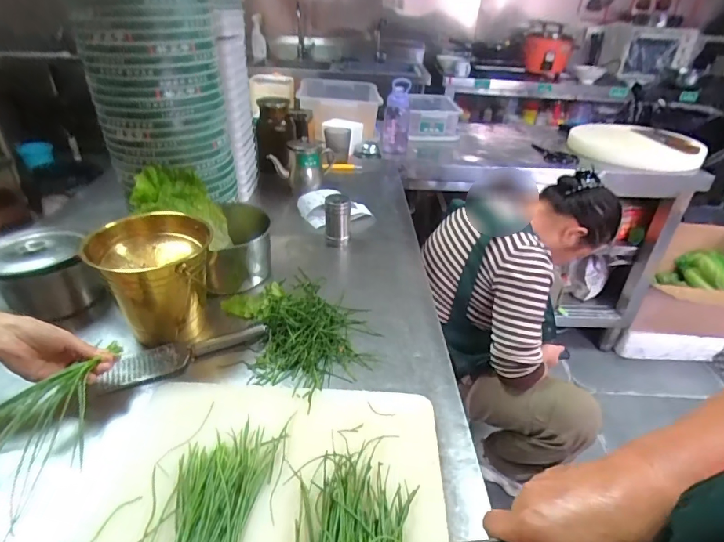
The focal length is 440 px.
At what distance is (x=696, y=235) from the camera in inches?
77.44

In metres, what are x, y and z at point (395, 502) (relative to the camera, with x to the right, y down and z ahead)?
(0.032, 0.218, 0.412)

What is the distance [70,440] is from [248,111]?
33.27 inches

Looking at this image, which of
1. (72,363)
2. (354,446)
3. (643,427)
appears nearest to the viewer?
(354,446)

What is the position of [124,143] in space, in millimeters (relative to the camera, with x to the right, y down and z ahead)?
(-426, -229, 787)

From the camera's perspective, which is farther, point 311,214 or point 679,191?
point 679,191

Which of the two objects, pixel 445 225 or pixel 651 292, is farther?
pixel 651 292

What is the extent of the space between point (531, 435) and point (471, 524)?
2.090 ft

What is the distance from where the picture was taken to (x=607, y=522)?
0.804 ft

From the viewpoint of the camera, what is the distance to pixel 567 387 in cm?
98.9

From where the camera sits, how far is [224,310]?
68.6cm

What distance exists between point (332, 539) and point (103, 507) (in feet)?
0.737

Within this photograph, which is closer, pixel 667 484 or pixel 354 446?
pixel 667 484

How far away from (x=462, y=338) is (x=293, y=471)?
711mm

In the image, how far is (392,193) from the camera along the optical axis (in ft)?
4.284

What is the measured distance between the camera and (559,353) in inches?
47.47

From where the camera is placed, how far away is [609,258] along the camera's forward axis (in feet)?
5.464

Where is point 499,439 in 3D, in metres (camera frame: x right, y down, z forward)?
(0.339, 0.417, 1.084)

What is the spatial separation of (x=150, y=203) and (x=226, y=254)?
0.175 metres

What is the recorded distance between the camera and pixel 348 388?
54.0 cm

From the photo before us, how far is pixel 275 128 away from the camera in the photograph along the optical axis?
4.023ft

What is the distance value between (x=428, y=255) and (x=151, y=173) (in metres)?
0.654

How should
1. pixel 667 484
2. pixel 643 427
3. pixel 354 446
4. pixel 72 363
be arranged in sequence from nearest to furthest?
pixel 667 484, pixel 354 446, pixel 72 363, pixel 643 427
